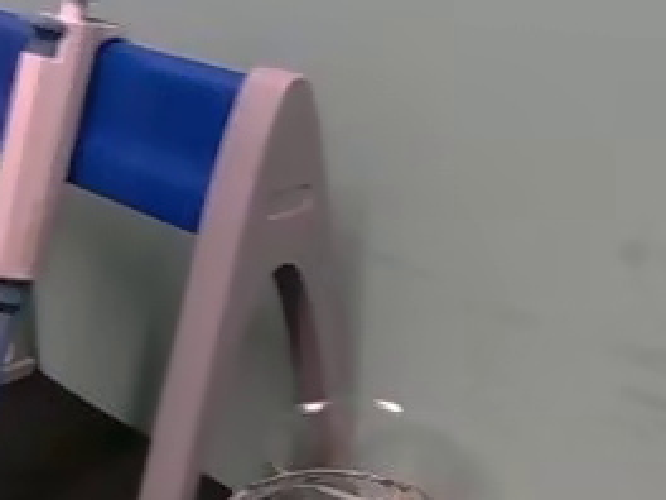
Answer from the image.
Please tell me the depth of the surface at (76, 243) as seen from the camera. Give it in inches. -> 25.6 in
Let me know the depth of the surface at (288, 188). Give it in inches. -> 16.0 in
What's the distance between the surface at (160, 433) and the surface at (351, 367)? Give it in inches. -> 5.3 in
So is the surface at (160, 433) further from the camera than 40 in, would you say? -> no
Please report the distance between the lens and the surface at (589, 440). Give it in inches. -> 17.4 in
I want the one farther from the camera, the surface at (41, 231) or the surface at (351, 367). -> the surface at (351, 367)
